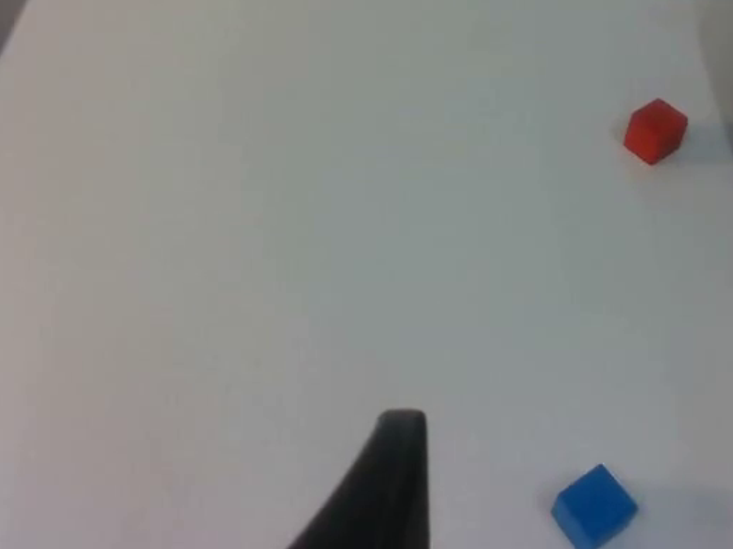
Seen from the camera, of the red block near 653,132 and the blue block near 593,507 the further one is the red block.
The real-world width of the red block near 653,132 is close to 4 cm.
